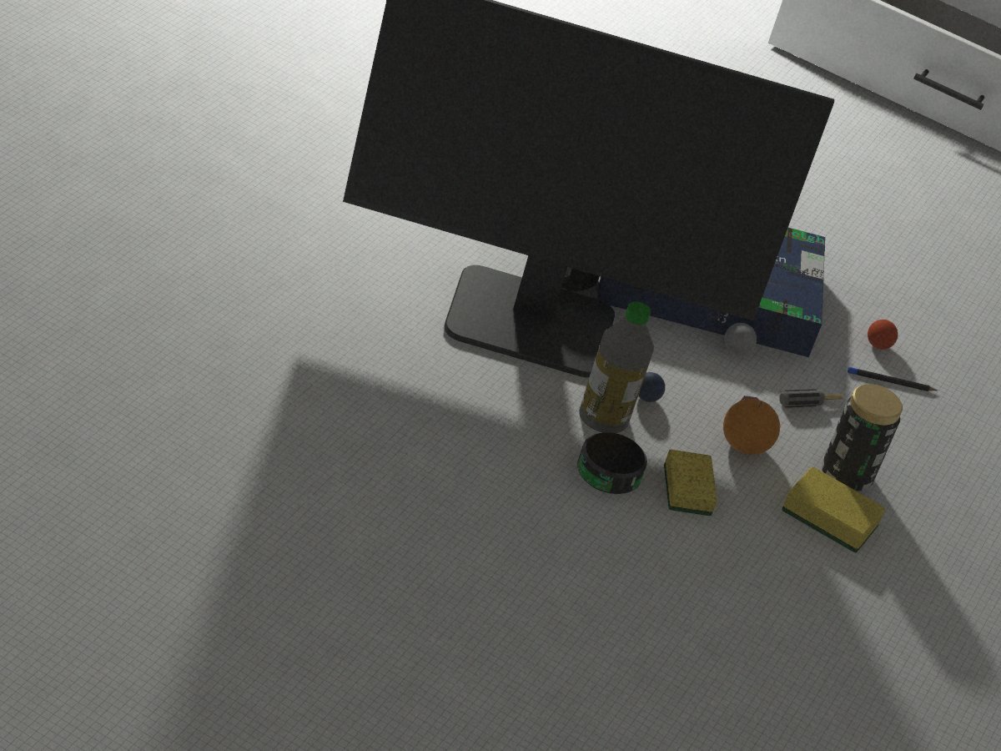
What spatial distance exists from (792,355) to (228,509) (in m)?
0.894

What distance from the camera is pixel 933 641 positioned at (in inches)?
111.40

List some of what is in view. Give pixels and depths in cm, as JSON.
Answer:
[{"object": "pencil", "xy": [890, 379], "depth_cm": 321.2}, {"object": "monitor", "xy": [577, 168], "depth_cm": 297.3}]

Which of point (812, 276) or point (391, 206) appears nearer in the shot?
point (391, 206)

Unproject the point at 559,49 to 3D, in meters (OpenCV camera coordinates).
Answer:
(0.073, -0.407, 2.873)

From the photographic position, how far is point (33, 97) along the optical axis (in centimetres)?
329.0

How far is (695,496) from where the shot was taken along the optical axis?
2.896m

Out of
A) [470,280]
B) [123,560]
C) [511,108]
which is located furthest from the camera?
[470,280]

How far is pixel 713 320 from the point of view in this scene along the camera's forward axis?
3.203 meters

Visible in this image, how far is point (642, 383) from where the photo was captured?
304.3 centimetres

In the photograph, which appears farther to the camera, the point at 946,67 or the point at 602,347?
the point at 946,67

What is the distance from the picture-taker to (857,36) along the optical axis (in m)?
3.771

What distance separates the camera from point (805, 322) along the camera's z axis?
3.184 m

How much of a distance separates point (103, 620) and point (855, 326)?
4.116 ft

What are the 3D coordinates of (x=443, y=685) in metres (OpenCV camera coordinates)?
(-0.064, 0.349, 2.595)

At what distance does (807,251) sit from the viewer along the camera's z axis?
3311 mm

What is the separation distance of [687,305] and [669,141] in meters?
0.339

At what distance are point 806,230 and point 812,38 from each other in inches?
19.28
